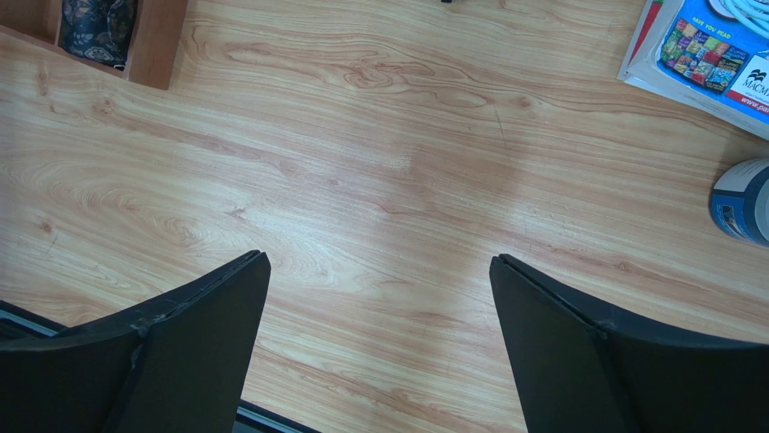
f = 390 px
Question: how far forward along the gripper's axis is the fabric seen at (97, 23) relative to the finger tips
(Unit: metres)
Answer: 0.260

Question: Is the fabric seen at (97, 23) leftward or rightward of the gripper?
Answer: left

